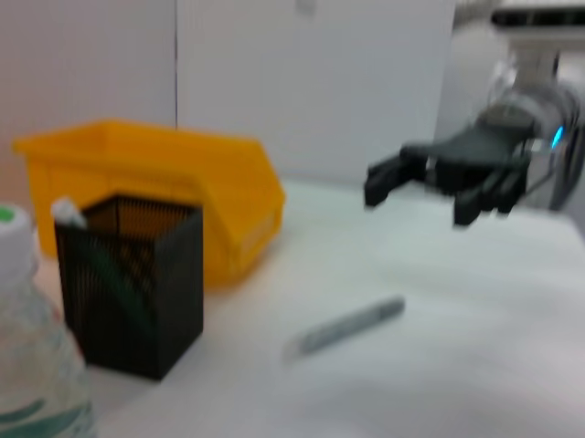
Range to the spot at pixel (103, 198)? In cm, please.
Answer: Approximately 40.6cm.
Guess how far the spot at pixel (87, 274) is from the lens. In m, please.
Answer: Somewhere near 0.359m.
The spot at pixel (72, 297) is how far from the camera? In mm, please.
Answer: Around 369mm.
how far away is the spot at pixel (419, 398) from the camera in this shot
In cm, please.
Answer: It's roughly 38.1cm from the lens.
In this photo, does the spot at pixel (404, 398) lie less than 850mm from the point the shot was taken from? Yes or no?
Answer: yes
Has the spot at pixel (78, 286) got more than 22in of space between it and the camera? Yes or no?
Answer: no
